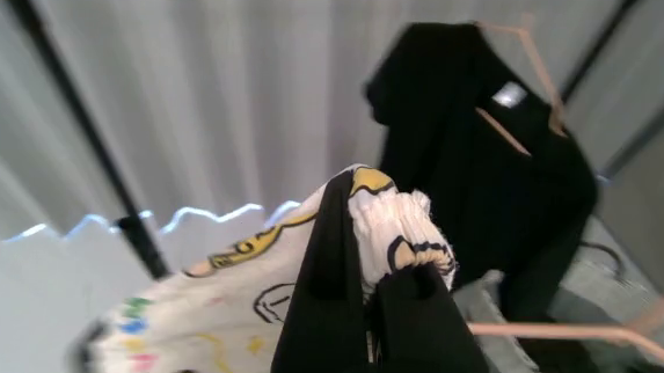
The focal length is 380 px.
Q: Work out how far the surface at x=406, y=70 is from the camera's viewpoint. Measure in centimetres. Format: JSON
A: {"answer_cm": 62.0}
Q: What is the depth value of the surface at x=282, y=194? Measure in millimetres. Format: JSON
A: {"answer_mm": 1541}
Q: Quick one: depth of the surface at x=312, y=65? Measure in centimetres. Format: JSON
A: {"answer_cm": 112.3}
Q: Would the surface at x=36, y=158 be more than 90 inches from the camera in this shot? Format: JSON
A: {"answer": false}
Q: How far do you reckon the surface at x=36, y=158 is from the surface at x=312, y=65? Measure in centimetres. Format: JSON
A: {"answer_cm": 95.2}
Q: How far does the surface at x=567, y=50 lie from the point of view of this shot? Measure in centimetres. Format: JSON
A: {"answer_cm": 119.2}
